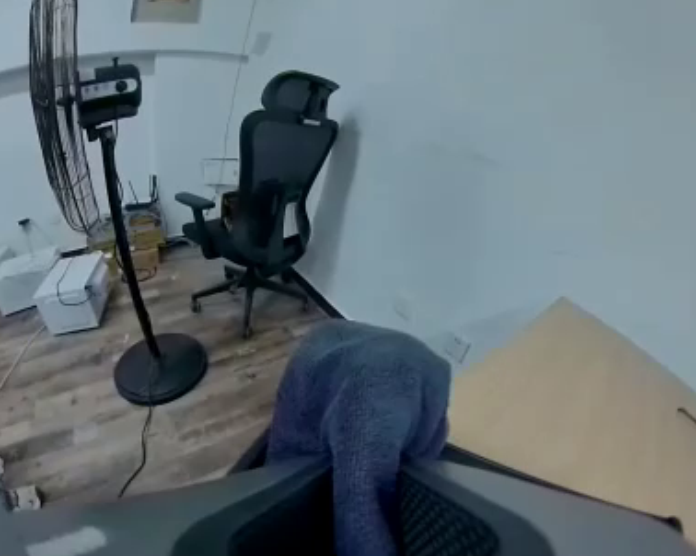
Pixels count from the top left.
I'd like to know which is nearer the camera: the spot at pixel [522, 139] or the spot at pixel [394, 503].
The spot at pixel [394, 503]
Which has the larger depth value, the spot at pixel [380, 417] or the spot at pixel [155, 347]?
The spot at pixel [155, 347]
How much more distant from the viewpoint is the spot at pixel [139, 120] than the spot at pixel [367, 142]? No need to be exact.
About 21 inches
